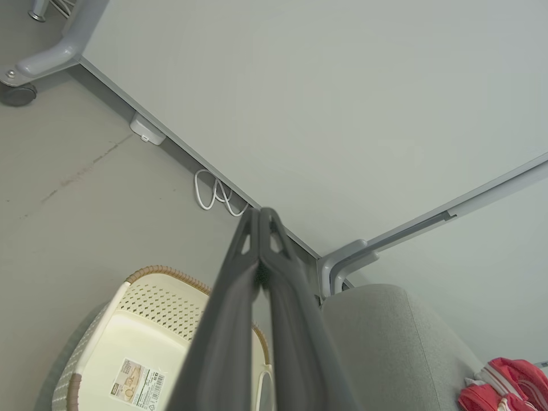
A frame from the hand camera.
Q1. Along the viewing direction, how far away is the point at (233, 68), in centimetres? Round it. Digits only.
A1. 62

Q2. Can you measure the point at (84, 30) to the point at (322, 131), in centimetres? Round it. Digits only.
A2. 60

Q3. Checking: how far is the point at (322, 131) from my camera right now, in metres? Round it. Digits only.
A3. 0.70

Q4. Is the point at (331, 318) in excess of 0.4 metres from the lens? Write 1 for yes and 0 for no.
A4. 1

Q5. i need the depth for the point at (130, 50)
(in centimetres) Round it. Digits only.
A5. 61

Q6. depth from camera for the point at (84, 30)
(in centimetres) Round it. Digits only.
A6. 59

